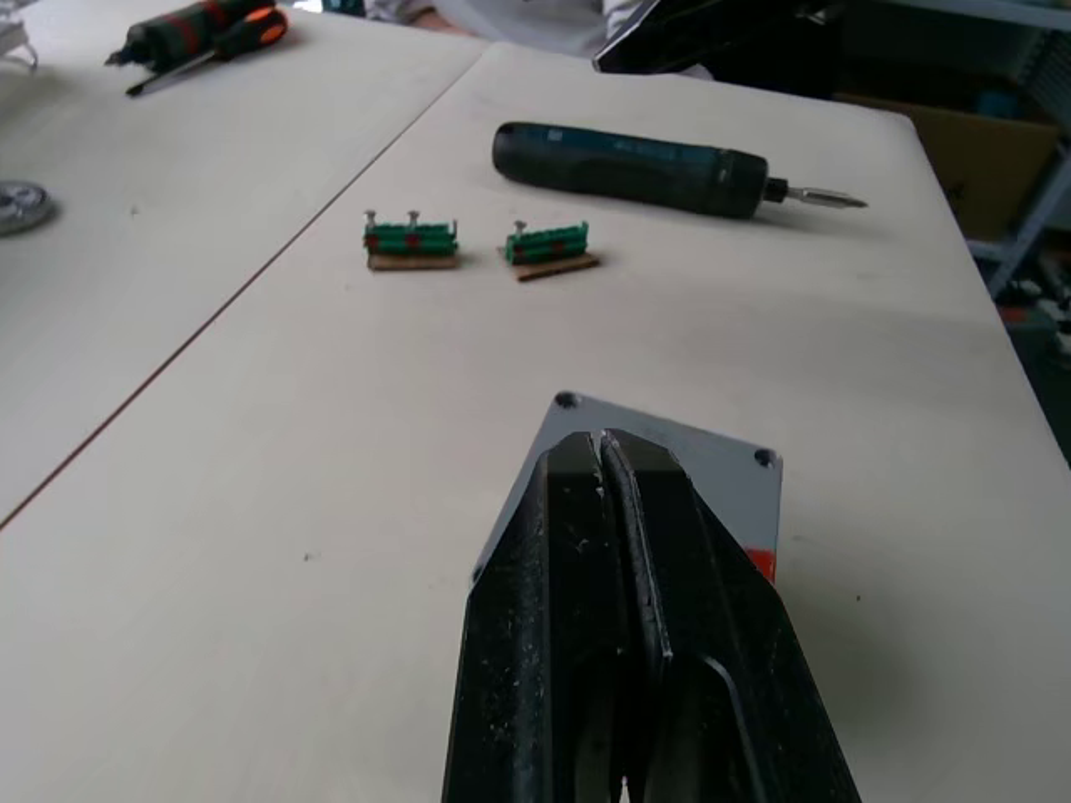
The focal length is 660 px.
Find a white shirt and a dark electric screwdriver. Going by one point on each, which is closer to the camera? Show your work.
White shirt: at (559, 25), depth ≈ 85.3 cm
Dark electric screwdriver: at (700, 179), depth ≈ 38.5 cm
Comparison: 38.5 < 85.3
Closer to the camera: dark electric screwdriver
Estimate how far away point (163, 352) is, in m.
0.284
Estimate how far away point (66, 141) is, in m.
0.405
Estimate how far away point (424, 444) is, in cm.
25.8
